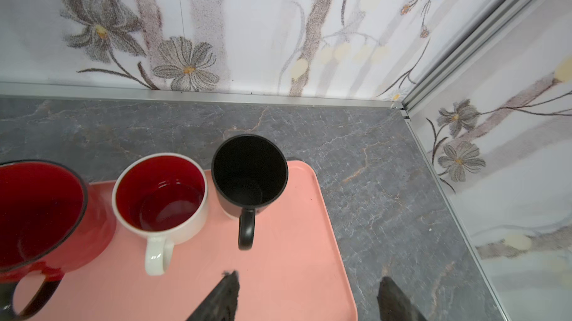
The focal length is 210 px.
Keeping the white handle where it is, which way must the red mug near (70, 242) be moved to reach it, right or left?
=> right
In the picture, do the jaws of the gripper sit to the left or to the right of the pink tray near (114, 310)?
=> right
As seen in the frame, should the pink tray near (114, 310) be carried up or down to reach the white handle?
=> up
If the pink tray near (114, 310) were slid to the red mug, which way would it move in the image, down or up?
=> up
